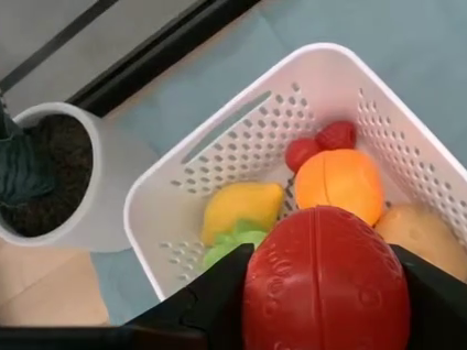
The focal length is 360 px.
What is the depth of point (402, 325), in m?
0.08
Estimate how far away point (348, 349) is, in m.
0.07
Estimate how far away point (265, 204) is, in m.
0.22
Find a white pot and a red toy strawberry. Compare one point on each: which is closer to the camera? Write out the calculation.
White pot: at (57, 175), depth ≈ 21.9 cm
Red toy strawberry: at (325, 296), depth ≈ 7.1 cm
Comparison: 7.1 < 21.9
Closer to the camera: red toy strawberry
